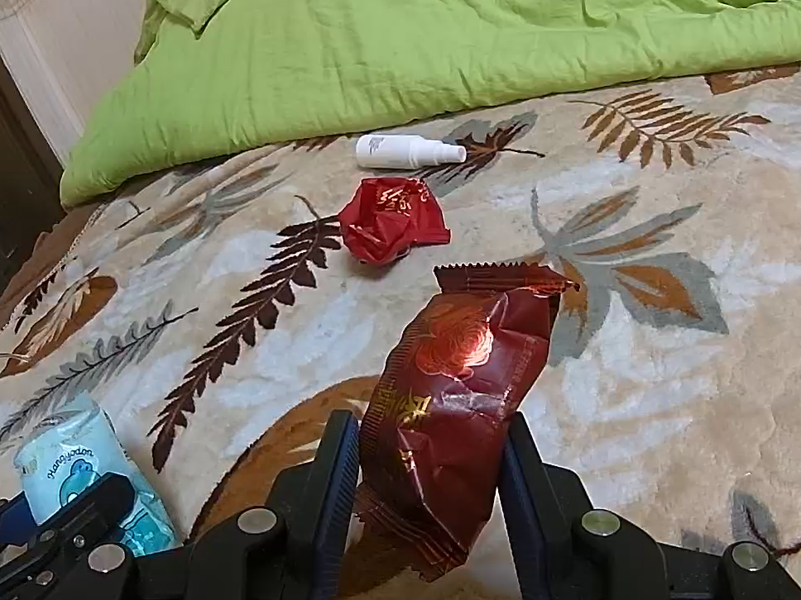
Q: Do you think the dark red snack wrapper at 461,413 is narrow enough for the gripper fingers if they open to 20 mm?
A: no
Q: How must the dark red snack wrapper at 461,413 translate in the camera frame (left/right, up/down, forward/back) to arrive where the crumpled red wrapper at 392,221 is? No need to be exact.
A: 27 mm to the left, 72 mm up, 214 mm forward
